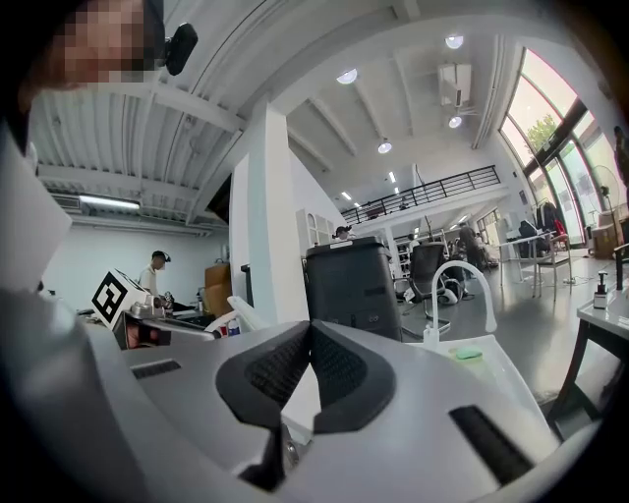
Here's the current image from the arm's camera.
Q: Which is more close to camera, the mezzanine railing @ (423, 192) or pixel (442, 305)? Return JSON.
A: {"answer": "pixel (442, 305)"}
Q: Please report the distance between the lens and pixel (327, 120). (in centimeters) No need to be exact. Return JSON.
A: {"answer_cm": 402}
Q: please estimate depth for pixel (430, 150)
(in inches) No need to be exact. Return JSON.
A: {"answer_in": 159}
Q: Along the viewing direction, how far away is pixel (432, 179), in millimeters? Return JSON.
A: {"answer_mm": 4354}
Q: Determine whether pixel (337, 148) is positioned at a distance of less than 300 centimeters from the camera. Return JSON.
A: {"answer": false}
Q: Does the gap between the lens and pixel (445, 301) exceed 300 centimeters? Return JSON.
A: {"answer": false}
